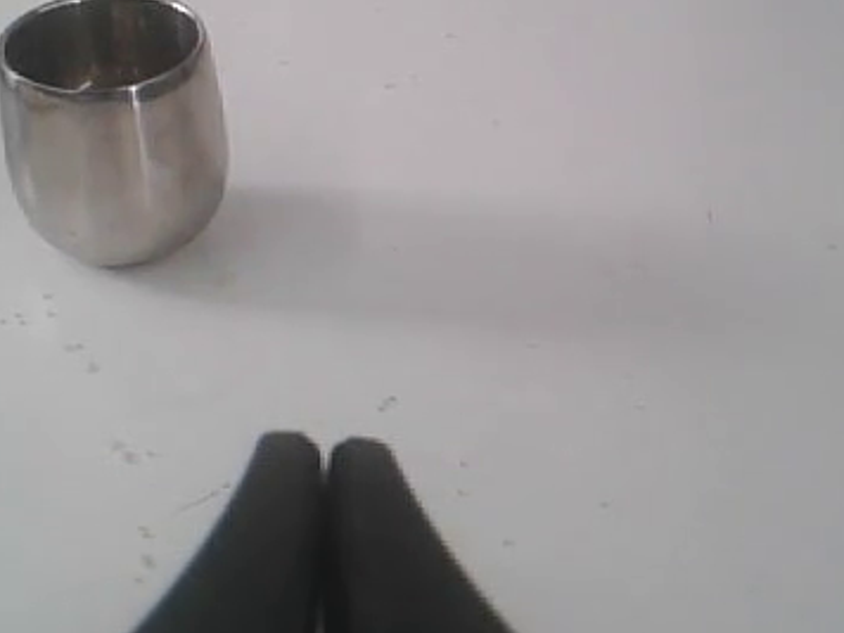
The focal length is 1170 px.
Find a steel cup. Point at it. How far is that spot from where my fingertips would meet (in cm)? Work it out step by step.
Where the fingertips would meet: at (319, 520), depth ≈ 12.0 cm
Steel cup: at (110, 131), depth ≈ 36.3 cm
Forward = object depth - fingertip depth = 36.3 - 12.0 = 24.3 cm
Right of the fingertips ≈ -6.6 cm
Down from the fingertips ≈ -5.6 cm
Distance = √(forward² + right² + down²) = √(24.3² + (-6.6)² + (-5.6)²) = 25.8 cm
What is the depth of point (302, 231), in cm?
42.9
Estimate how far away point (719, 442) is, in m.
0.347
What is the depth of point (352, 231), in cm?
43.0
